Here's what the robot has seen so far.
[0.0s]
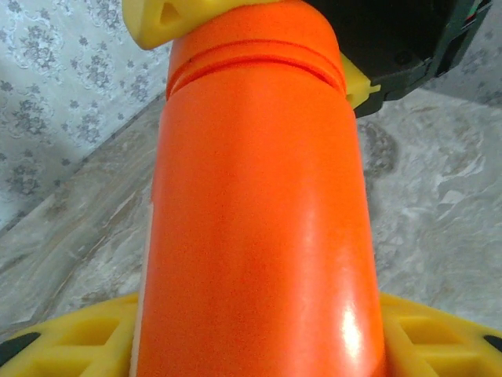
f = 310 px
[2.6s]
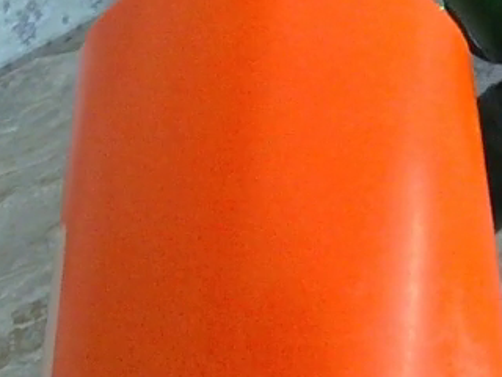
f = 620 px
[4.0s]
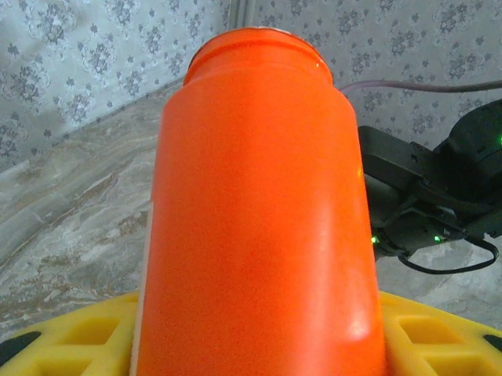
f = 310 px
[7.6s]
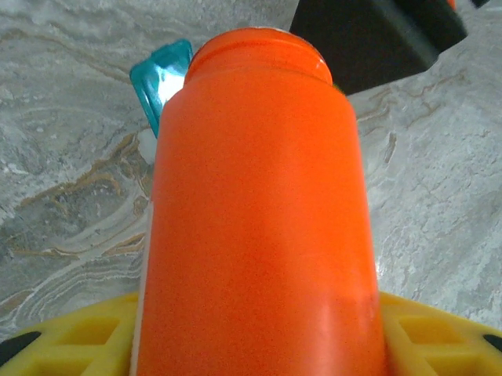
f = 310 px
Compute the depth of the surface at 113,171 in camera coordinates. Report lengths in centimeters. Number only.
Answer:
15.3
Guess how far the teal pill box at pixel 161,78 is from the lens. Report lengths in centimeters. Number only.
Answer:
11.3
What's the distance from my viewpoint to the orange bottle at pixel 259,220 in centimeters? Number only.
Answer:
5.7
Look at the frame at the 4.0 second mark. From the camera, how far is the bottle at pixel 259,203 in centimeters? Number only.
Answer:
5.6
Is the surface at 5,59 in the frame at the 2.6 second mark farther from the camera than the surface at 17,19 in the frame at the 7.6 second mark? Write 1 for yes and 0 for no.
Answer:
1
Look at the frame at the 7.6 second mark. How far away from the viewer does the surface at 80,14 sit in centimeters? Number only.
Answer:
17.0
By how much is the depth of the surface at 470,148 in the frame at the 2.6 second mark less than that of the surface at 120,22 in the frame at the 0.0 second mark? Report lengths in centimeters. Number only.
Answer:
38.4
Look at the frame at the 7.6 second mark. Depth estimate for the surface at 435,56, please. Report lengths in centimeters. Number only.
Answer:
11.3
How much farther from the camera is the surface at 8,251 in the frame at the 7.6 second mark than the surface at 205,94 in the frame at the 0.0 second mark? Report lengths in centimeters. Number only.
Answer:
6.8
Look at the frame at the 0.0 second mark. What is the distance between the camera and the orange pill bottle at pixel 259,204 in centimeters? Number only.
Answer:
5.5
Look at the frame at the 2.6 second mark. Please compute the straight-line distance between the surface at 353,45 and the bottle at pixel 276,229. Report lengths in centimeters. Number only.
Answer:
2.1
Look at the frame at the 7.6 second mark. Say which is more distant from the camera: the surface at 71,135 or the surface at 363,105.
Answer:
surface at 363,105
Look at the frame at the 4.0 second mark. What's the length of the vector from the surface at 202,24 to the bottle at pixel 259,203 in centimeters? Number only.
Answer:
70.0
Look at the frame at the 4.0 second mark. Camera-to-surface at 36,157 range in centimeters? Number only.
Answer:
45.3
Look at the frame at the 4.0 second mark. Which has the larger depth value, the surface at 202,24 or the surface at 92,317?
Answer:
surface at 202,24
